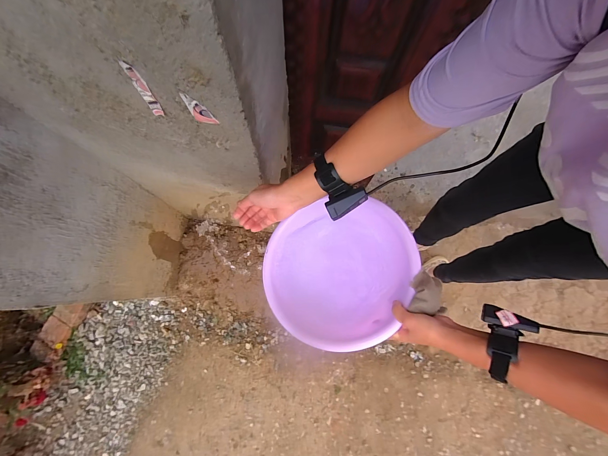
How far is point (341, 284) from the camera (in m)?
0.515
